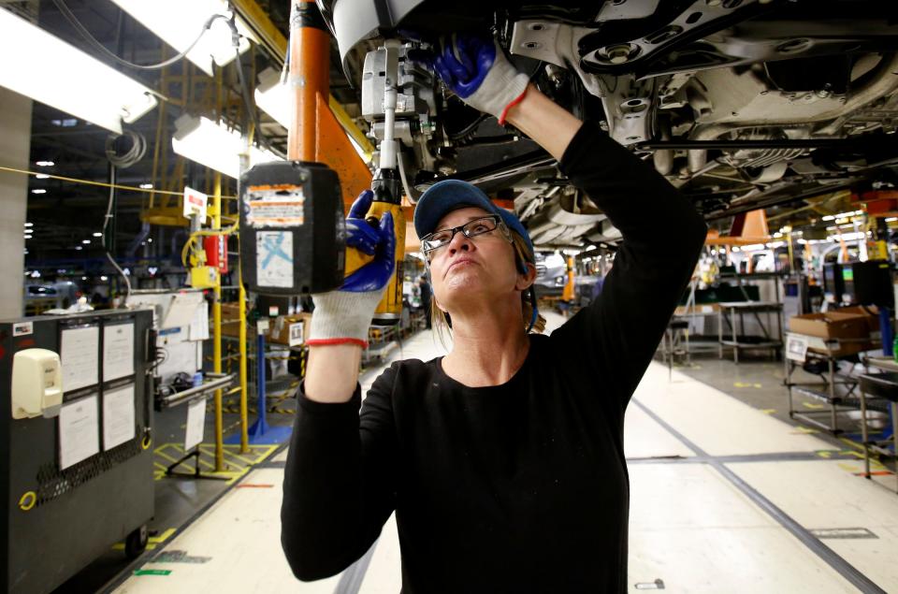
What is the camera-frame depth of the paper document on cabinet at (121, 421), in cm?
237.7
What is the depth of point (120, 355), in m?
2.416
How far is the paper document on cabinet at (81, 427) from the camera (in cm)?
211.3
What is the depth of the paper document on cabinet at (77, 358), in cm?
217.2
